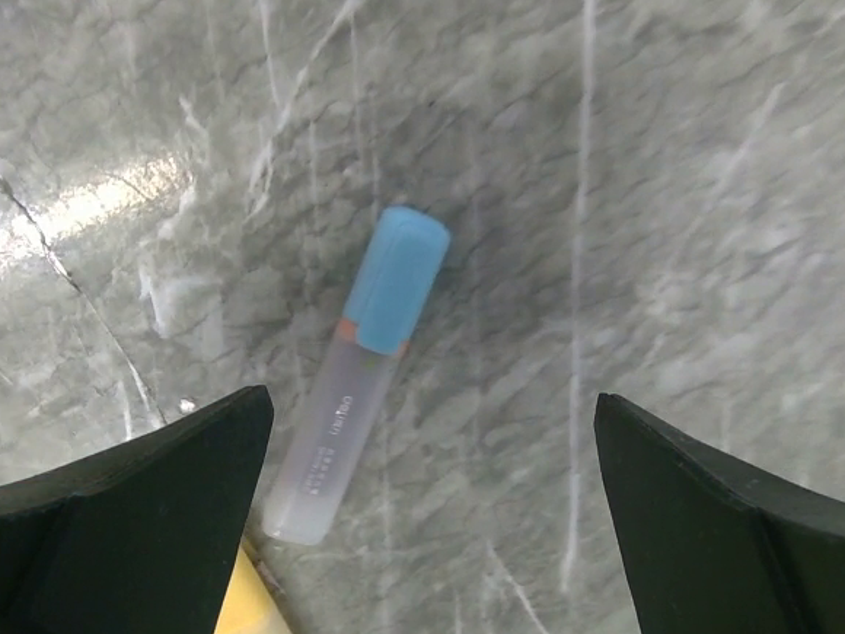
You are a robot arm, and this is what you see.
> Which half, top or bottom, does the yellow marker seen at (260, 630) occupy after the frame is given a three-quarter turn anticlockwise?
top
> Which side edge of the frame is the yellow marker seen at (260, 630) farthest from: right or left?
right
